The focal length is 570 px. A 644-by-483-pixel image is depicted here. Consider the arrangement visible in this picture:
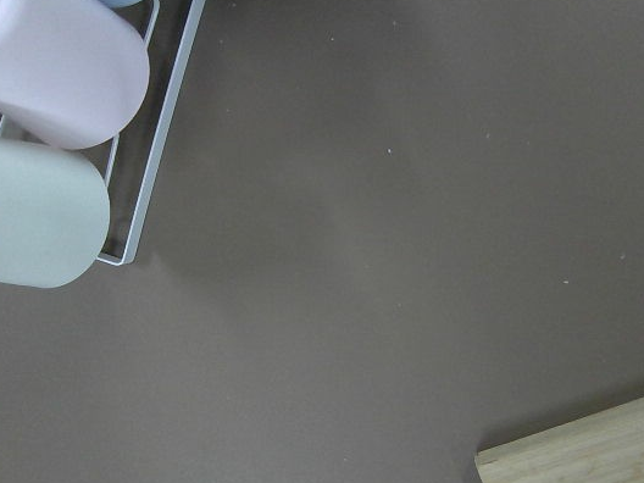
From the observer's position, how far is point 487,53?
34.1cm

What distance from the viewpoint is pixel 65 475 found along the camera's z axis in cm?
40.9

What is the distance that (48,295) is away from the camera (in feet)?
1.318

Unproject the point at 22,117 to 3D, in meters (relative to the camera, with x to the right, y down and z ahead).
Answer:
(-0.139, -0.058, 0.266)

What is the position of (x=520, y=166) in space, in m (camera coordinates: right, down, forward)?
(0.121, -0.046, 0.342)

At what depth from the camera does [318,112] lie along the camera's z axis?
0.360 m

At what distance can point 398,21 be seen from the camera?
34.8 cm

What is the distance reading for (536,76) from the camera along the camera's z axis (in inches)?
13.27

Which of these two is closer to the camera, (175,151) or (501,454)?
(501,454)

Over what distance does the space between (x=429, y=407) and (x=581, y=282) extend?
0.123 m

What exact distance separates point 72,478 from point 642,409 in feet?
1.256

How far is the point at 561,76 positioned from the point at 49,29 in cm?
27.4

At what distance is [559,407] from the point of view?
0.348 metres

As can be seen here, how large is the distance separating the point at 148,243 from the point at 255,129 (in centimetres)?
10.6

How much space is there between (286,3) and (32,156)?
18.1 cm

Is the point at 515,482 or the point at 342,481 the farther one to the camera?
the point at 342,481

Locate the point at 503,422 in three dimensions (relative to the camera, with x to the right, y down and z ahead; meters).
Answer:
(0.115, 0.115, 0.355)

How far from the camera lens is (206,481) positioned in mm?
391

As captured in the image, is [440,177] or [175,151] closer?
[440,177]

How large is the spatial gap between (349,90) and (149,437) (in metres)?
0.272

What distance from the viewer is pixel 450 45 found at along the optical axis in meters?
0.344
